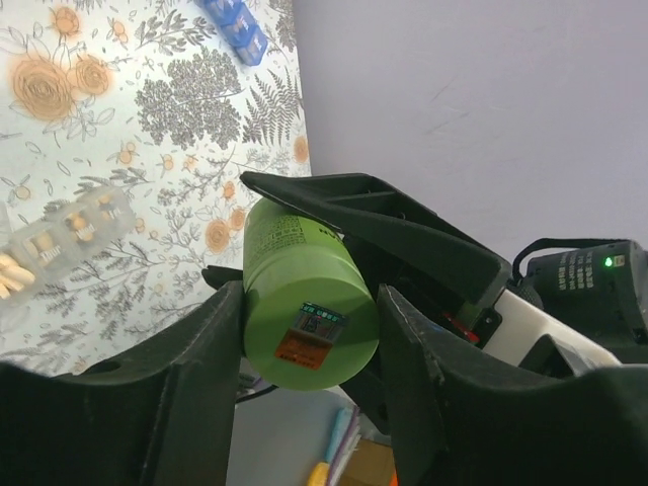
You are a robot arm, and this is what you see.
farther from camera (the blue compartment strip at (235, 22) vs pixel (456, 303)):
blue compartment strip at (235, 22)
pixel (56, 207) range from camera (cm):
30
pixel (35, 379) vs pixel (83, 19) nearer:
pixel (35, 379)
